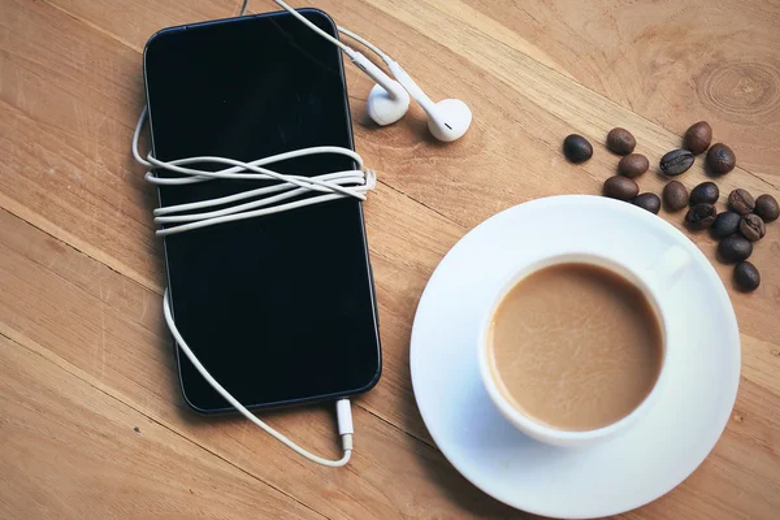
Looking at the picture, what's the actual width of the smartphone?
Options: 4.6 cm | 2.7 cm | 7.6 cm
7.6 cm
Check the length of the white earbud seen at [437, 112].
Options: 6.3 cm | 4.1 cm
4.1 cm
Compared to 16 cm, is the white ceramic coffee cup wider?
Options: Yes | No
No
